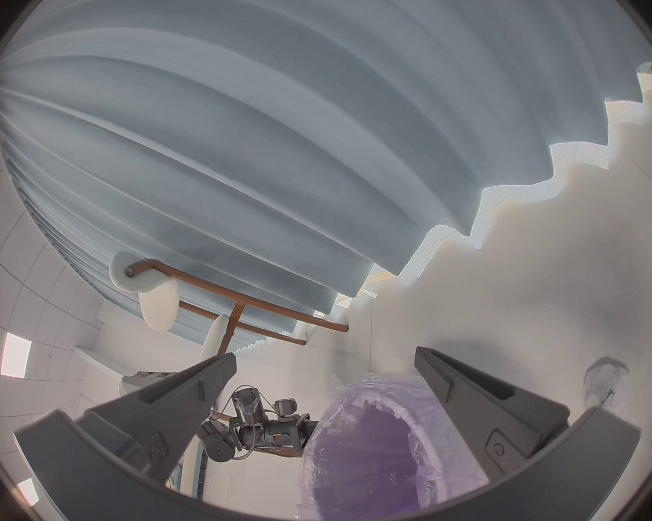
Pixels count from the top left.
### What's the z-distance of pixel <408, 228> from the camera? In cm, please. Return JSON.
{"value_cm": 47.8}

### What's the z-distance of pixel <479, 303> from the camera? In cm, please. Return JSON.
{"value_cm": 33.1}

### What's the z-distance of pixel <358, 311> from the camera? In cm, please. Return JSON.
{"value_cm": 68.9}

### What's the z-distance of pixel <342, 315> from the camera? In cm, please. Return JSON.
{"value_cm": 75.9}

### What's the z-distance of pixel <166, 299> from the camera? In cm, please. Return JSON.
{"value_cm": 59.7}

### What's the z-distance of pixel <473, 118> from the camera? In cm, please. Return JSON.
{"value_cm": 23.2}

